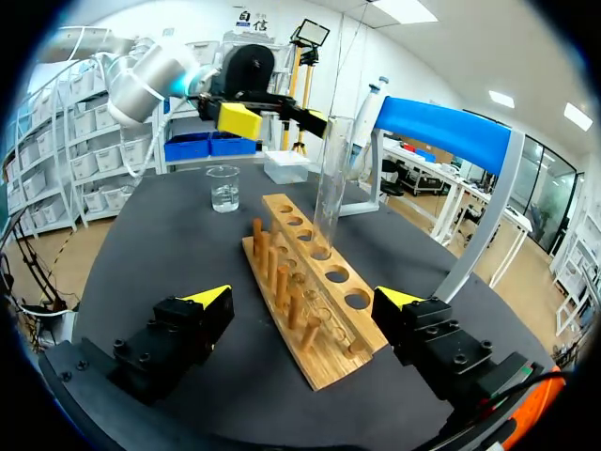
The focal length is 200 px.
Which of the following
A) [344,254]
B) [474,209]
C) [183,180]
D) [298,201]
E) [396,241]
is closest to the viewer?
[344,254]

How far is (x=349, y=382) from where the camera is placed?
14.6 cm

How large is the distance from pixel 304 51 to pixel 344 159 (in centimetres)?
208.5

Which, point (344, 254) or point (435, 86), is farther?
point (435, 86)

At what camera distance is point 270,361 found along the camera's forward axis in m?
0.162

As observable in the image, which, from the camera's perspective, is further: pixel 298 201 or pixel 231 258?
pixel 298 201

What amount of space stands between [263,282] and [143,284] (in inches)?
7.21

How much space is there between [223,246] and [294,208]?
141 mm

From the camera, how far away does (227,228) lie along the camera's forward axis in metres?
0.346

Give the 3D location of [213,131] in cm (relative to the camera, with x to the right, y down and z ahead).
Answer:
(-102.7, -99.9, 191.2)

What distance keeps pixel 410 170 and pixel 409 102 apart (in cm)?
318.9

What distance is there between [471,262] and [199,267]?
1.190ft

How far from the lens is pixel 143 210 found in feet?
1.150

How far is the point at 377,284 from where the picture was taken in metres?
0.271

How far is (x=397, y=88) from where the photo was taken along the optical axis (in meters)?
2.567

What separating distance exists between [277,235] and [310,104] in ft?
7.886

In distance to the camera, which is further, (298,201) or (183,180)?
(183,180)

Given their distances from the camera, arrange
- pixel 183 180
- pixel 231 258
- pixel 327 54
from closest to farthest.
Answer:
pixel 231 258, pixel 183 180, pixel 327 54

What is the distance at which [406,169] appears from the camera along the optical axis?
2.855 m

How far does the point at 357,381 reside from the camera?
14.7cm

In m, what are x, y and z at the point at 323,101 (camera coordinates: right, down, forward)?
(0.246, -1.531, 2.252)

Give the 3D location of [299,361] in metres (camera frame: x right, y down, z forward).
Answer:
(-0.005, 0.137, 0.157)

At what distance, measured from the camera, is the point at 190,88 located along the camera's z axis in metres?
0.228
